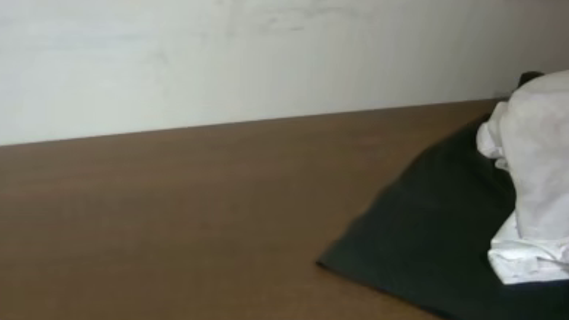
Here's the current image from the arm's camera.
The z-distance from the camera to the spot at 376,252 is thirty-eight centimetres.
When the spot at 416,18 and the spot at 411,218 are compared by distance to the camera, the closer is the spot at 411,218.
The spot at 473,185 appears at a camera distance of forty-six centimetres.
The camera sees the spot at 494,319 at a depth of thirty-two centimetres.
